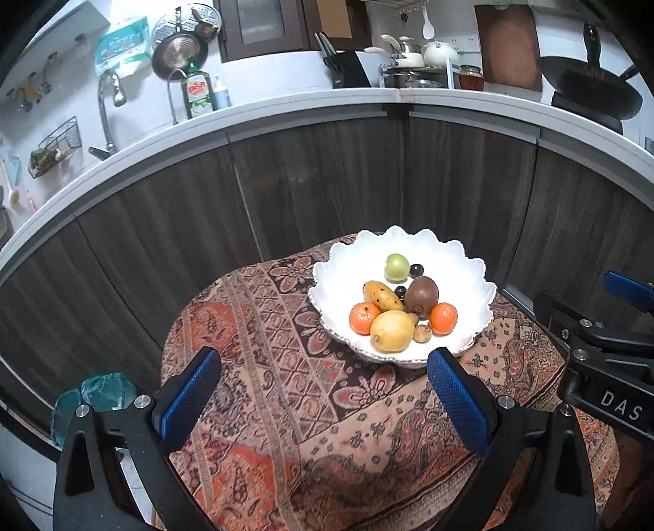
the patterned cloth located at (286, 407) or point (193, 334) nearer to camera
Answer in JSON. Answer: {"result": "patterned cloth located at (286, 407)"}
Is point (133, 381) located more distant from the camera compared to point (270, 296)? Answer in JSON. Answer: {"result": true}
Along the viewing direction, how far away is point (178, 133), in cm? Answer in JSON. Answer: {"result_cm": 36.5}
Which is the more distant of point (158, 197) and point (493, 290)? Answer in JSON. Answer: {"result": "point (158, 197)"}
Estimate, in the real 3D scene, the distance from the patterned cloth located at (286, 407) to point (270, 296). (in cm) Answer in JSON. Answer: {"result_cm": 21.9}
At what distance from the camera does point (246, 214) appear, in cm? Answer in JSON. Answer: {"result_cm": 54.8}
